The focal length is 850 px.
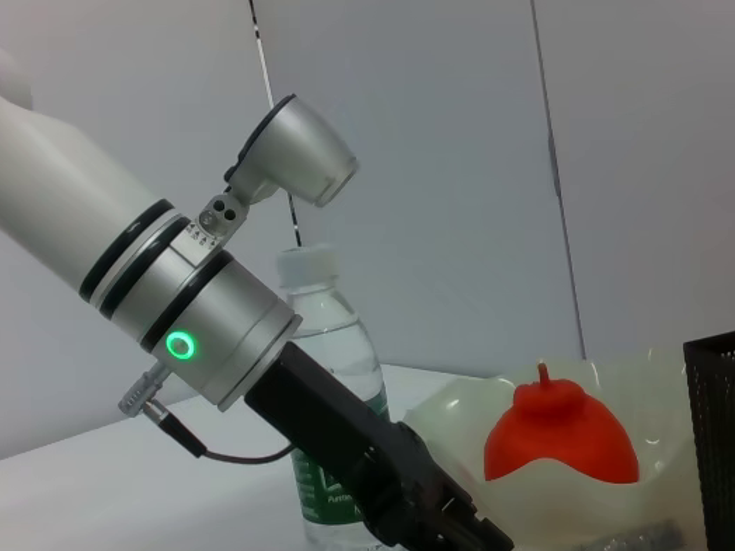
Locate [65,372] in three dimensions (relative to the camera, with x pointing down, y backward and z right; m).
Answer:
(0.100, -0.876, -0.313)

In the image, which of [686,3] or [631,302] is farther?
[631,302]

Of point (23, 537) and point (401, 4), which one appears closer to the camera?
point (23, 537)

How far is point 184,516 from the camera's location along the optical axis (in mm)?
594

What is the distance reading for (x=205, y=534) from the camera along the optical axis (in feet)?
1.819

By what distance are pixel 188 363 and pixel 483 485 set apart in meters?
0.165

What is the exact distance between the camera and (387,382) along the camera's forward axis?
0.857 metres

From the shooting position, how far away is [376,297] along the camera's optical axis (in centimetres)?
92.2

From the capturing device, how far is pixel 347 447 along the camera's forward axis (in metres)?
0.370

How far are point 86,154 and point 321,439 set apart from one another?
0.523 ft

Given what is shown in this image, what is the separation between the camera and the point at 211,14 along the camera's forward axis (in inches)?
37.54

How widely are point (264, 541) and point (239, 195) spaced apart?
248 mm

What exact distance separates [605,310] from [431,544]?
1.159ft

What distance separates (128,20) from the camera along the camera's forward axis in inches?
35.54

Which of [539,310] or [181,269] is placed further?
[539,310]

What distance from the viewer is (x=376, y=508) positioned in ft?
1.214

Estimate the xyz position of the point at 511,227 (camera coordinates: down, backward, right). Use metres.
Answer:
(-0.041, -0.738, 0.124)

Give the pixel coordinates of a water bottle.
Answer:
(326,491)
